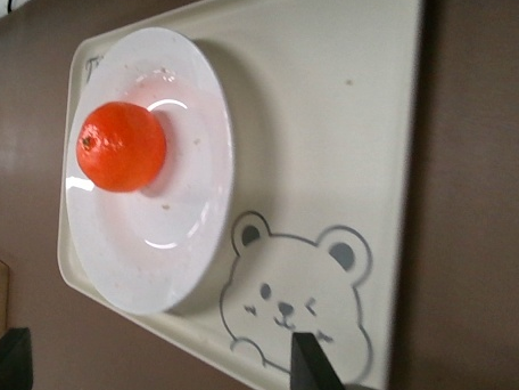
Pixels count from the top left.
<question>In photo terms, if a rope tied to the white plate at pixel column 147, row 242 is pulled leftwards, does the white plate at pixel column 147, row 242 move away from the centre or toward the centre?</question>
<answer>away from the centre</answer>
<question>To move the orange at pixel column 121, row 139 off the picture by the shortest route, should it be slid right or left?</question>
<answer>left</answer>
